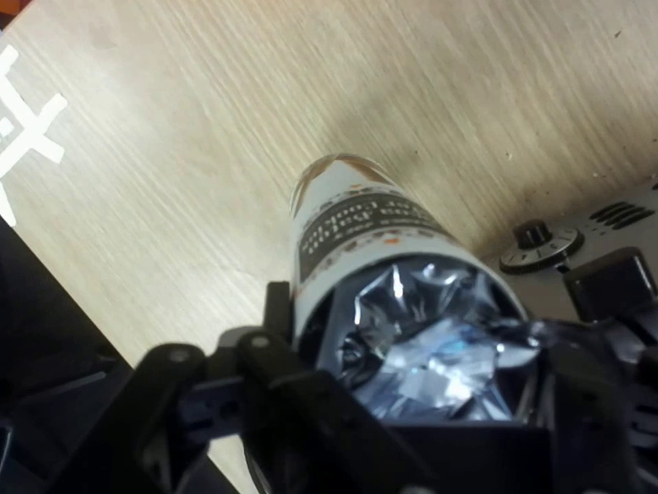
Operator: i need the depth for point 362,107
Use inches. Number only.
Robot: 14.3
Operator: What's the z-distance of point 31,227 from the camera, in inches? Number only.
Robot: 15.5
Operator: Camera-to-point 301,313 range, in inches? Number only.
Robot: 5.3
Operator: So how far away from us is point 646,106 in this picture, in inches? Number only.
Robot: 14.0
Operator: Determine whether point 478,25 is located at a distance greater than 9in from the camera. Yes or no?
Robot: yes
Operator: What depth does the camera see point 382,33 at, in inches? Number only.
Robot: 13.8
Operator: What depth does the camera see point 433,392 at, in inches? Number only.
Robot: 5.2
